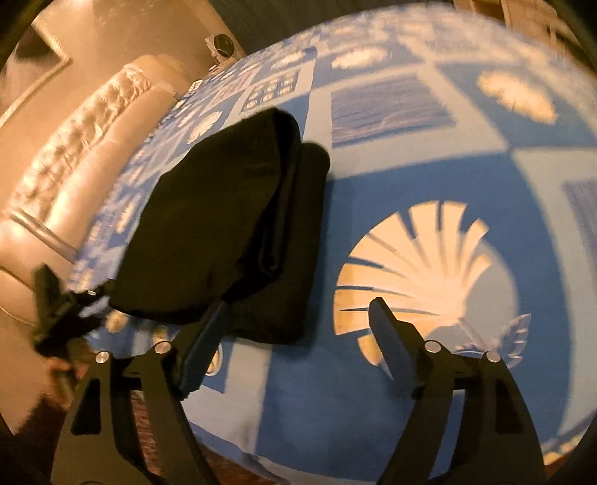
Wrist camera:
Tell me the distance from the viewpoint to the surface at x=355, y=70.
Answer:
Measured from the camera, the surface at x=355, y=70 is 0.347 metres away.
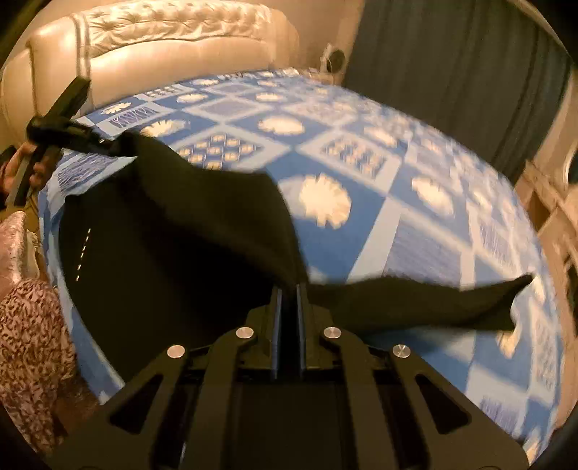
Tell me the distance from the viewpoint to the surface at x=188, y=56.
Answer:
Measured from the camera, the surface at x=188, y=56 is 0.803 metres away.
